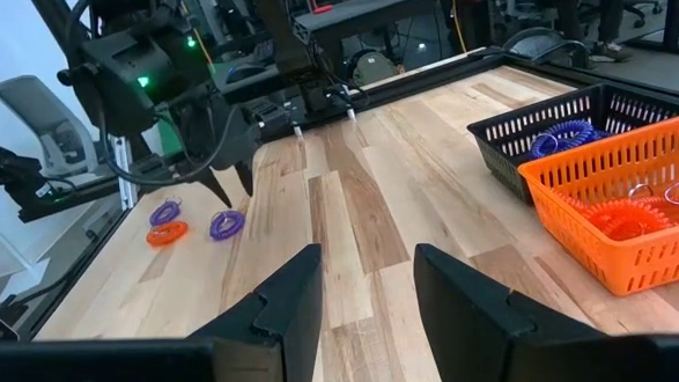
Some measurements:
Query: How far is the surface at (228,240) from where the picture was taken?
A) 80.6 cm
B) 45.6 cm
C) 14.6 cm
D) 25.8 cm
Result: B
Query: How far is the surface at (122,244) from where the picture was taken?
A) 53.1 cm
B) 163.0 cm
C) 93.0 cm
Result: A
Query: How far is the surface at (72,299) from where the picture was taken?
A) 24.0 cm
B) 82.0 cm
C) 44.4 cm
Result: C
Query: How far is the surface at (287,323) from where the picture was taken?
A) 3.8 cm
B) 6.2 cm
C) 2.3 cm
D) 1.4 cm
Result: B
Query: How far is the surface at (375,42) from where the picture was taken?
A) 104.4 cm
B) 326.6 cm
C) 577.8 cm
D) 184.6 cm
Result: B
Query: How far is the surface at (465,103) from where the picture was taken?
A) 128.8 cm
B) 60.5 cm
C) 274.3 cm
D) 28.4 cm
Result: B
